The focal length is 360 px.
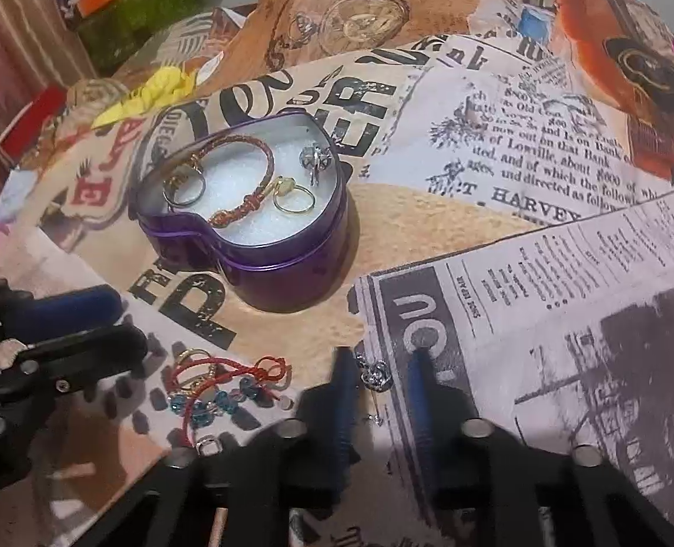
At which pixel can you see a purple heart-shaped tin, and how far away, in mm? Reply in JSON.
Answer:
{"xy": [282, 270], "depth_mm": 129}

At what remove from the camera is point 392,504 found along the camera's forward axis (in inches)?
3.72

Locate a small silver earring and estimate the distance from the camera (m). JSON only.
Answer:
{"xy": [378, 376], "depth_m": 0.122}

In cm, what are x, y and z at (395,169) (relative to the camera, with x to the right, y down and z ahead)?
(3.0, -5.5, 18.6)

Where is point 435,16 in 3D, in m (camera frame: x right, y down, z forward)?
(0.110, -0.310, 0.344)

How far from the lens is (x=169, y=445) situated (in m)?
0.110

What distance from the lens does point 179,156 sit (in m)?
0.169

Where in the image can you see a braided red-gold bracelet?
[247,200]

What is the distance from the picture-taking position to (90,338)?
0.106 meters

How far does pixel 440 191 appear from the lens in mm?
170

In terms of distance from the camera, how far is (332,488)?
0.064 metres

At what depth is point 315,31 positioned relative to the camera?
1.390 feet

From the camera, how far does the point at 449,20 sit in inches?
12.85

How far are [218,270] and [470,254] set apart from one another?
0.110 metres

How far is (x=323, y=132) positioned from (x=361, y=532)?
16.7 centimetres

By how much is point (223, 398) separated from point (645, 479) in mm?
157

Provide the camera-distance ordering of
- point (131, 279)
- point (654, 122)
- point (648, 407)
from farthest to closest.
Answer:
point (654, 122) → point (131, 279) → point (648, 407)

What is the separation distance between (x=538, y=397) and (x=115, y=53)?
179.2cm

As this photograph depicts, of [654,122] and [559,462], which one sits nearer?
[559,462]

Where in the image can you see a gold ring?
[208, 382]

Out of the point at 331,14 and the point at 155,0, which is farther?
the point at 155,0
